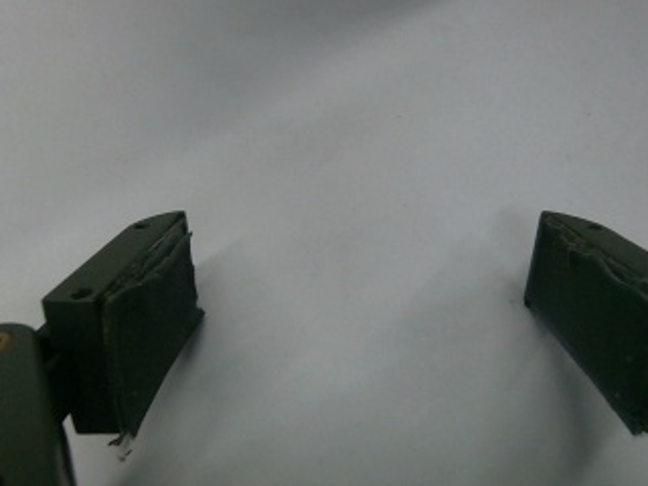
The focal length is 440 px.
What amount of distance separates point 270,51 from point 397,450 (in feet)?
0.393

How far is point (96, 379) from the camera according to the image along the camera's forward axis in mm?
64

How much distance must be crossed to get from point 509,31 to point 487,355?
0.108 m

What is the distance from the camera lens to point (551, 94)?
131 mm

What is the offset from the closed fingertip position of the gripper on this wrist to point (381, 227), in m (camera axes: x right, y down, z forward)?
(0.002, -0.006, 0.001)

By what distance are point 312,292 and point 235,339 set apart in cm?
2.1

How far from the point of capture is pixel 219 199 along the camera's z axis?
11.7 centimetres

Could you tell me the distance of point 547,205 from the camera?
0.114 metres

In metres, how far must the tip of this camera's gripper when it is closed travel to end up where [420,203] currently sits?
0.018

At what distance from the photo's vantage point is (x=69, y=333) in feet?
0.205

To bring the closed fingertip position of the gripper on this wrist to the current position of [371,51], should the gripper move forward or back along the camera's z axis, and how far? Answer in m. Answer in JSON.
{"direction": "forward", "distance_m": 0.028}

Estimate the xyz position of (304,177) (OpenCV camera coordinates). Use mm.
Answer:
(-5, -18, 119)

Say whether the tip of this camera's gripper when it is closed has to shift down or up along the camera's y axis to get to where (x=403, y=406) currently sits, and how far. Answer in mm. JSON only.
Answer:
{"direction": "down", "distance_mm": 33}

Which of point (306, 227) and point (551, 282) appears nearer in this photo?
point (551, 282)

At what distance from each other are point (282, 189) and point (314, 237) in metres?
0.017

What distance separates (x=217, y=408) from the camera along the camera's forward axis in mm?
94

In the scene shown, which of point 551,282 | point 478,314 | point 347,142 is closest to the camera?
point 551,282

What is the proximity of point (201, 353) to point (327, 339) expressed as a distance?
2.8cm

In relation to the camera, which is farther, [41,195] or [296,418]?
[41,195]

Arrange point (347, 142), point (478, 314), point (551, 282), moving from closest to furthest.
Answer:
point (551, 282) < point (478, 314) < point (347, 142)

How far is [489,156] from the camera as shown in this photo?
0.397 feet

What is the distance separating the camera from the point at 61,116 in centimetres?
13.0

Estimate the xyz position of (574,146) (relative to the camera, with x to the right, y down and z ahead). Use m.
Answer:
(0.071, -0.027, 0.122)

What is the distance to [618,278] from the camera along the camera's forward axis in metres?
0.066

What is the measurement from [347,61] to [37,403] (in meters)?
0.122

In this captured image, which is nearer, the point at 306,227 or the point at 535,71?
the point at 306,227

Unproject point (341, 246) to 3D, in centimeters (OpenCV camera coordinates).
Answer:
(0.4, 0.1, 11.0)
